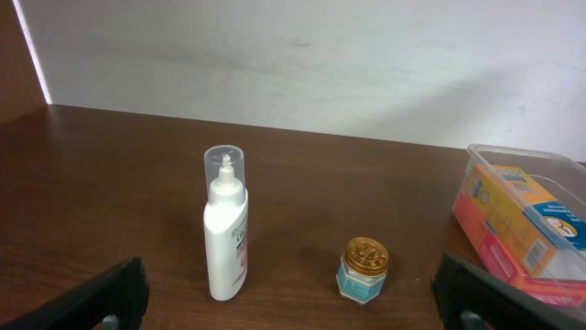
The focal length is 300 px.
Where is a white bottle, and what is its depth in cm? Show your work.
Pixel: (226, 206)
Edges: (204, 222), (246, 223)
Span in pixels = √((246 - 204)² + (223 - 222)²) = 42 px
Real span ≈ 3.4 cm
Depth = focal length × real span / span in pixels = 300 × 3.4 / 42 = 24.3 cm
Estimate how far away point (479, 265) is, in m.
0.342
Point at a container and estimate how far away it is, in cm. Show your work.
Pixel: (361, 275)
Edges: (351, 299), (373, 240)
Span in pixels = √((373 - 351)² + (299 - 240)²) = 63 px
Real span ≈ 6.0 cm
Depth = focal length × real span / span in pixels = 300 × 6.0 / 63 = 28.6 cm
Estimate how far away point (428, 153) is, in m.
0.595
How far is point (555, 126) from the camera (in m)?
0.597
